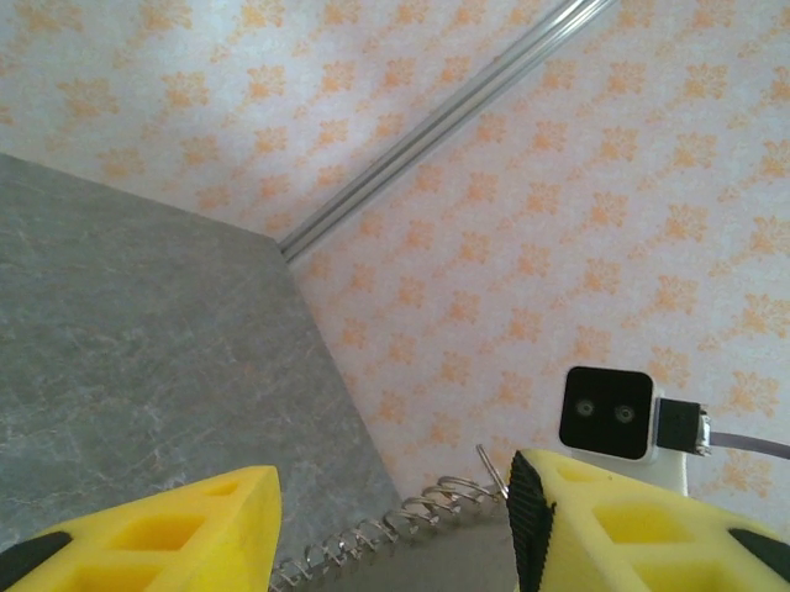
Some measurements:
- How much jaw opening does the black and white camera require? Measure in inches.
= 1.6
